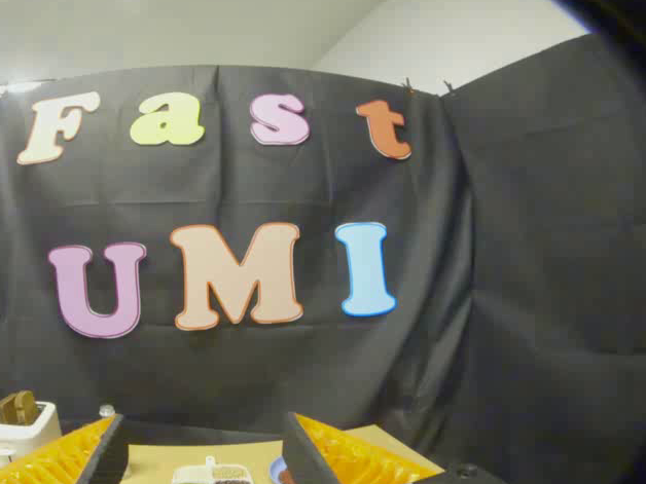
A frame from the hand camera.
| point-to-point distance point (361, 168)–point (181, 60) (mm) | 2041 |
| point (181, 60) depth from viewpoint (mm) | 2178 |
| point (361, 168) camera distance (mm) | 1218 |
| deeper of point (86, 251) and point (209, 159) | point (209, 159) |
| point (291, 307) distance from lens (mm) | 982 |
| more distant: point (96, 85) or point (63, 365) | point (96, 85) |
